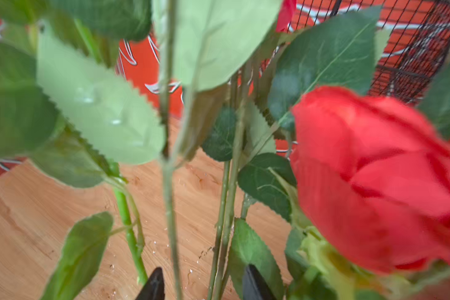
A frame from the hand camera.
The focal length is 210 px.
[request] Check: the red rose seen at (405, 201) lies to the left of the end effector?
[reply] no
